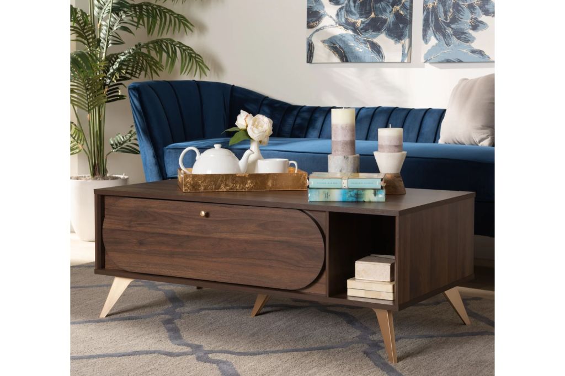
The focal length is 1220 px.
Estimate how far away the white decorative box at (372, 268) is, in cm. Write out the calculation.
Endpoints: (354, 266), (394, 268)
Physical span ≈ 12.2 cm
Span in pixels = √((394 − 354)² + (268 − 266)²) = 40 px
Distance = focal length × physical span ÷ span in pixels = 1220 × 12.2 ÷ 40 = 372.1 cm
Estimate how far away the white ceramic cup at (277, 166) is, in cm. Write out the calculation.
Endpoints: (256, 166), (297, 166)
Physical span ≈ 14.0 cm
Span in pixels = 297 − 256 = 41 px
Distance = focal length × physical span ÷ span in pixels = 1220 × 14.0 ÷ 41 = 416.6 cm
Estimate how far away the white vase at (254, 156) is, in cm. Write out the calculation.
Endpoints: (257, 141), (252, 173)
Physical span ≈ 11.2 cm
Span in pixels = √((257 − 252)² + (173 − 141)²) = 32 px
Distance = focal length × physical span ÷ span in pixels = 1220 × 11.2 ÷ 32 = 427.0 cm
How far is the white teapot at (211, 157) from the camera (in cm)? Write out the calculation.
Endpoints: (178, 159), (248, 159)
Physical span ≈ 23.7 cm
Span in pixels = 248 − 178 = 70 px
Distance = focal length × physical span ÷ span in pixels = 1220 × 23.7 ÷ 70 = 413.1 cm
